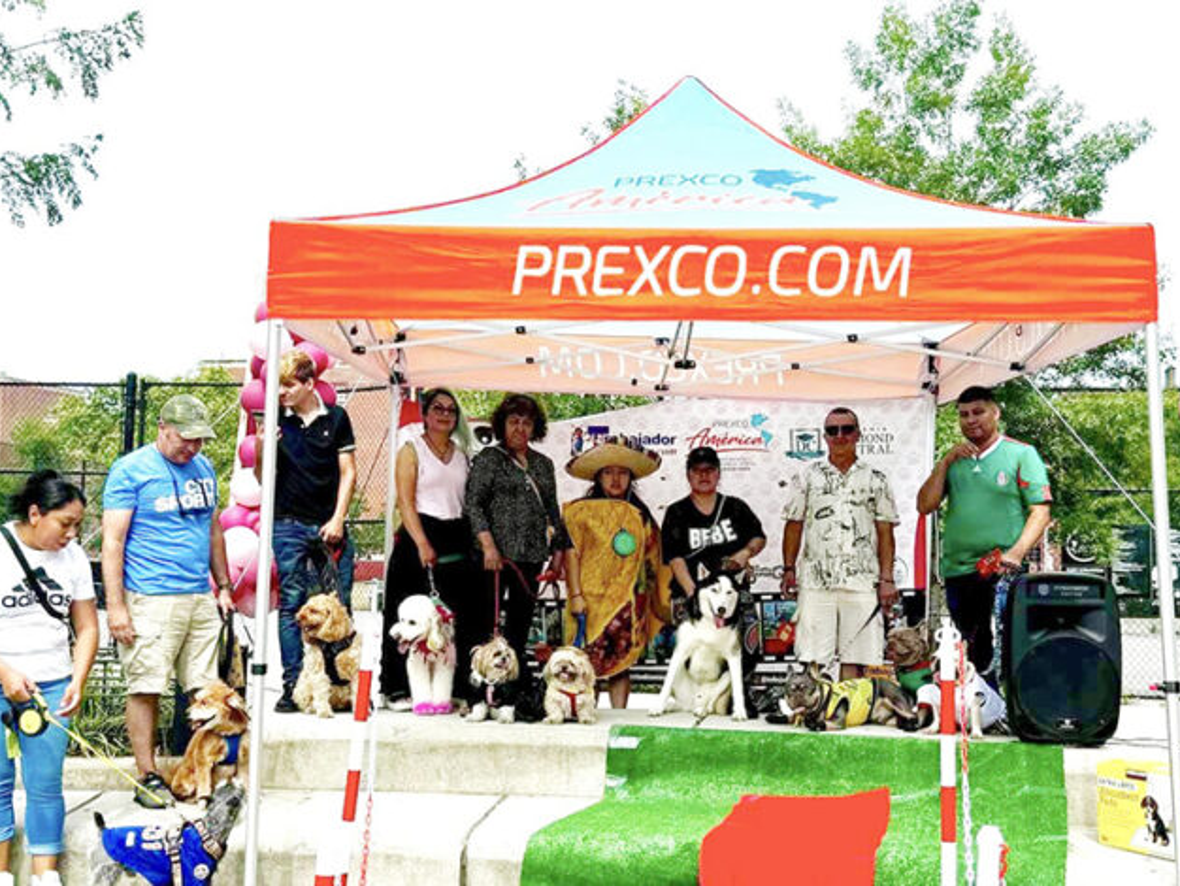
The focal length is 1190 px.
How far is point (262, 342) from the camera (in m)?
7.03
